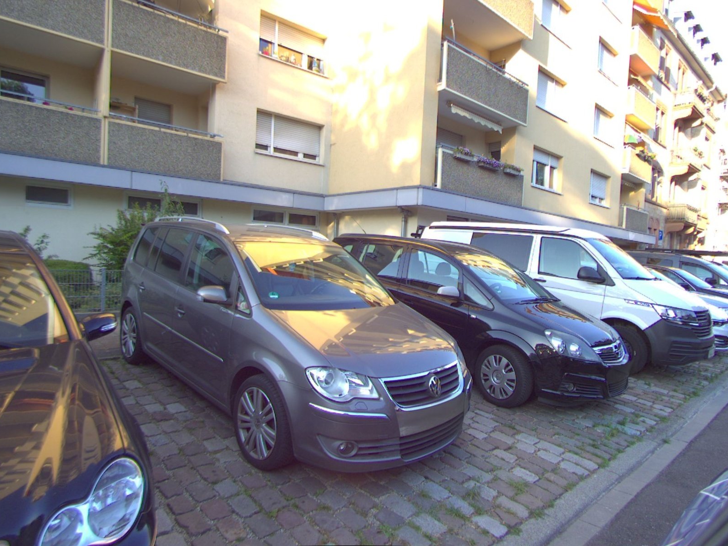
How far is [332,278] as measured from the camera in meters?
4.07

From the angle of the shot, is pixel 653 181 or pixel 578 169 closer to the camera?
pixel 578 169

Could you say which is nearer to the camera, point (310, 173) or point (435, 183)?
point (435, 183)

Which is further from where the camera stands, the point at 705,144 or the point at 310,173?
the point at 705,144

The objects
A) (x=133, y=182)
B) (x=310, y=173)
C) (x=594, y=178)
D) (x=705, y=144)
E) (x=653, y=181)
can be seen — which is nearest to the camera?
(x=133, y=182)

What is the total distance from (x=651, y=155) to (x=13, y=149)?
26.1 m

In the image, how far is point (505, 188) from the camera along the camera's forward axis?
14.3 m

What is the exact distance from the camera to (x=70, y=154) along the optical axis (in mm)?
10021

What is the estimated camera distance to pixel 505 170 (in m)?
14.2

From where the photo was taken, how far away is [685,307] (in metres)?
6.04

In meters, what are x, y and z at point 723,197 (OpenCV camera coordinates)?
(29.54, -5.98, 37.89)

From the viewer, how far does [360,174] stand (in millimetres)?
13803

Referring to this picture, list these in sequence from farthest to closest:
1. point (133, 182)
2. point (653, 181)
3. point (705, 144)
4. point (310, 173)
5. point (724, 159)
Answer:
point (724, 159)
point (705, 144)
point (653, 181)
point (310, 173)
point (133, 182)

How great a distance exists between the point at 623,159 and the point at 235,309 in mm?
23452

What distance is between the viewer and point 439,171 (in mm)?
12117

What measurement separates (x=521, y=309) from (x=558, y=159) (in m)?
15.1

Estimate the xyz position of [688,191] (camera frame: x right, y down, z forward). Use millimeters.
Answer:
(21493, -5227, 30546)

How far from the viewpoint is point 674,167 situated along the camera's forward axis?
27.9 m

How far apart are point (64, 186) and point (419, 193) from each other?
8434 millimetres

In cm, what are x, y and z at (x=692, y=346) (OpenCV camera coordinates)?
(420, 90, 590)

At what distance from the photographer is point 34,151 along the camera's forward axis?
31.4 feet

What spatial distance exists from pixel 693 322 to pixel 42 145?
12291 mm

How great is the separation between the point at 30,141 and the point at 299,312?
9.74 metres
